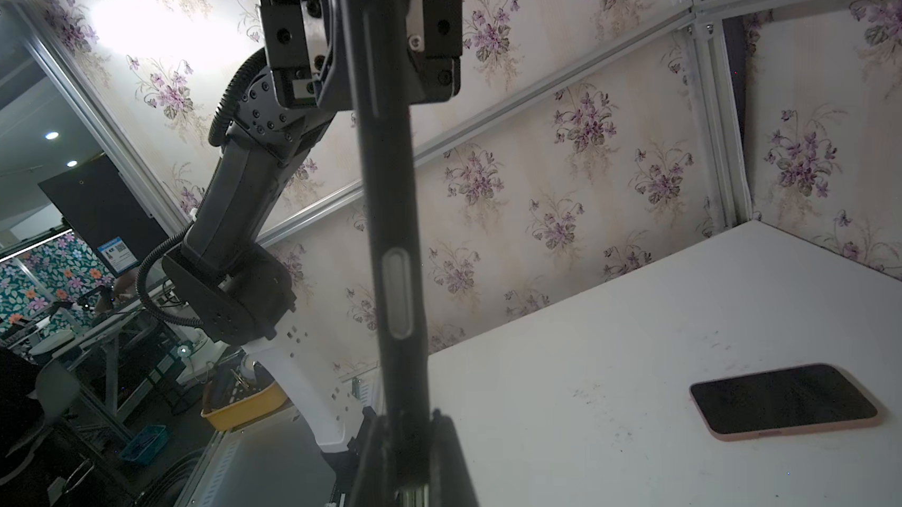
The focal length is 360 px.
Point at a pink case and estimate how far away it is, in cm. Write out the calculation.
Location: (784, 400)
Edge pixels: (783, 368), (790, 435)
Size in pixels = √((790 - 783)² + (435 - 368)²) = 67 px
True size ≈ 7.7 cm
Distance from the camera = focal length · true size / size in pixels = 360 · 7.7 / 67 = 41.4 cm
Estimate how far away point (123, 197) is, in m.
0.794
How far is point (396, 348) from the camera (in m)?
0.077
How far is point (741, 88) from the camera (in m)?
0.643
